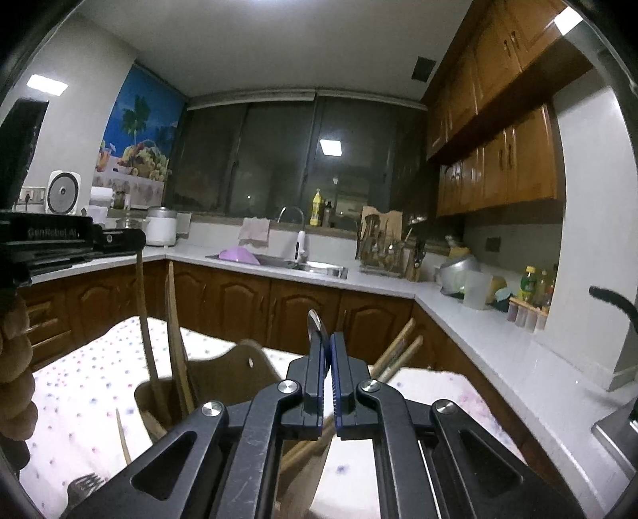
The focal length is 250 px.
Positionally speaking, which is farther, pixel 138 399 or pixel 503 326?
pixel 503 326

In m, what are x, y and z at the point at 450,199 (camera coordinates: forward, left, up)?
(1.420, -0.839, 0.496)

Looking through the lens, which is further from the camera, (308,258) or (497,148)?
(308,258)

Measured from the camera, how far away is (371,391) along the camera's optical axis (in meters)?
0.08

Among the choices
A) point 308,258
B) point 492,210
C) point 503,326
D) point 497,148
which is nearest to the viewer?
point 503,326

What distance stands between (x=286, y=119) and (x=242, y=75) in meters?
0.59

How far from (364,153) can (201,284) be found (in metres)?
1.52

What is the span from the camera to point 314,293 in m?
1.21

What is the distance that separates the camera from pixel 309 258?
171.3cm

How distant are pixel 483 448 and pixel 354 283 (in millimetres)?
1155

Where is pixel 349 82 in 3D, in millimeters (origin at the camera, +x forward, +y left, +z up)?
(1531, -212, 1540)

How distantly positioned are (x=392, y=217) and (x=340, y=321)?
0.77 metres

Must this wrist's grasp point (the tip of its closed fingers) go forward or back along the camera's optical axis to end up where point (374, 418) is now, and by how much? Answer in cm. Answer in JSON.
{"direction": "back", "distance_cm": 6.1}

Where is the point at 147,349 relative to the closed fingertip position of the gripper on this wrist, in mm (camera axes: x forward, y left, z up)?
(21, 138, -22)

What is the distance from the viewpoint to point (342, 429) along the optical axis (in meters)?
0.07

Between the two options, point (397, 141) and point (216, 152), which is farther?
point (216, 152)

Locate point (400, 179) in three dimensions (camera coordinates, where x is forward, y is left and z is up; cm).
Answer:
(175.2, -60.0, 73.9)

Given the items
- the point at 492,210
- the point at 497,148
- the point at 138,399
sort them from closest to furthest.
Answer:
1. the point at 138,399
2. the point at 497,148
3. the point at 492,210

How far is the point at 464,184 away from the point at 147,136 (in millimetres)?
2442

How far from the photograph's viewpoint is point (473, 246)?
154.5 centimetres

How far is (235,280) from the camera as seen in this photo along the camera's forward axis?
1.24m

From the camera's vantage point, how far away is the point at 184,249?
5.062 ft

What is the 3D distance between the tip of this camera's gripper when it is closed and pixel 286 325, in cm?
114.9

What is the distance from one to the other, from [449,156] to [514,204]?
818 millimetres

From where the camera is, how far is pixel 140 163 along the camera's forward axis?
1.49m

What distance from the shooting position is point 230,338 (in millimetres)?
1290

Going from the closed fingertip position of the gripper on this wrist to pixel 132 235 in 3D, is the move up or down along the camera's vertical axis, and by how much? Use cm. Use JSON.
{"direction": "up", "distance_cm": 6.6}
